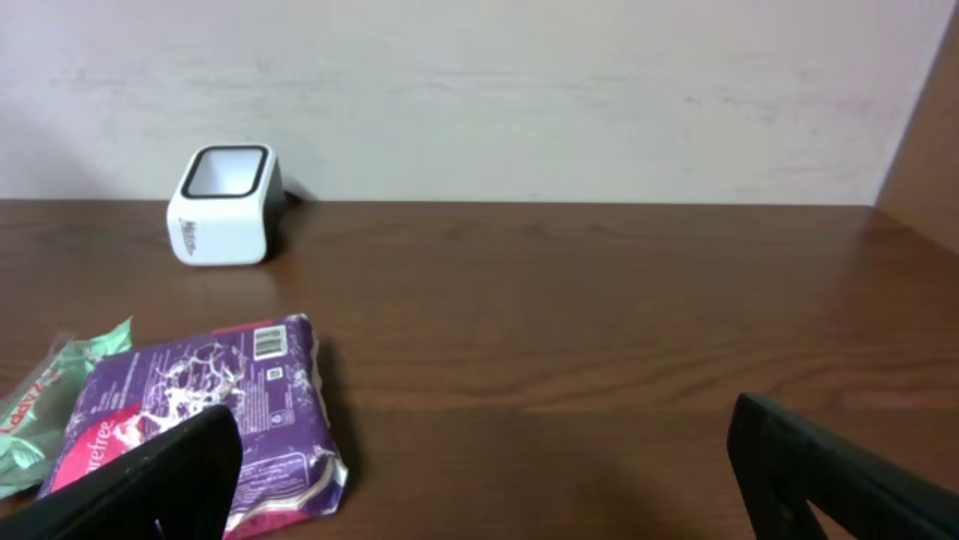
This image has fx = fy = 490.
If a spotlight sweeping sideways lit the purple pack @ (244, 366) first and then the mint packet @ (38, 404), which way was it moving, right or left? left
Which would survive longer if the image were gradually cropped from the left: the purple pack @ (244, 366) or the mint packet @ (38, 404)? the purple pack
